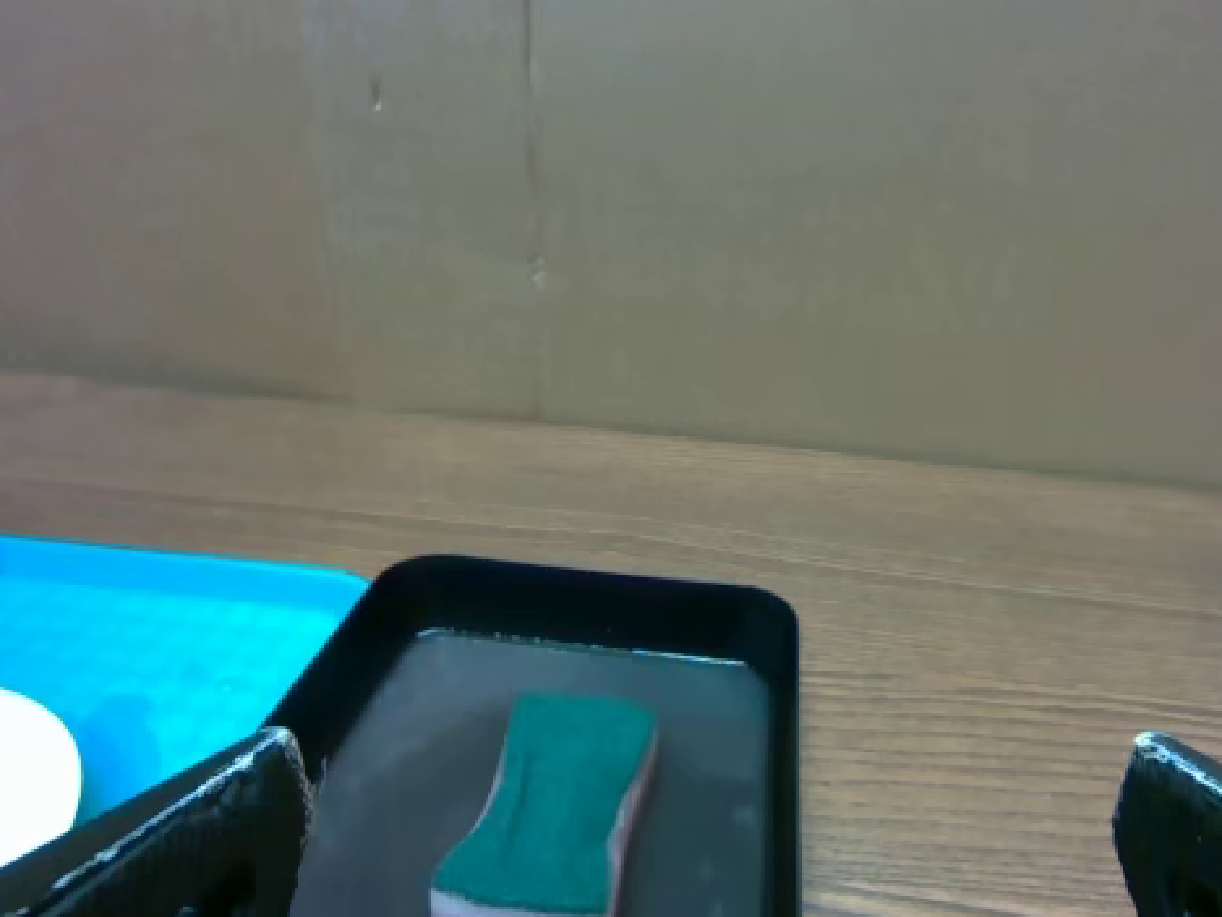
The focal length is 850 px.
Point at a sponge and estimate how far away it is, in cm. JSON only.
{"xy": [526, 884], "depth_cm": 25.1}
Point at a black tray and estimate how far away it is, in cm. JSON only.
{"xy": [445, 599], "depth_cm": 39.2}
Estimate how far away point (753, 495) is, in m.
0.555
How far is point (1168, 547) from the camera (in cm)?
52.9
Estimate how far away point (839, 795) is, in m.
0.331
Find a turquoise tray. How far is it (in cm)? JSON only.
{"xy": [155, 641], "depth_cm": 38.1}
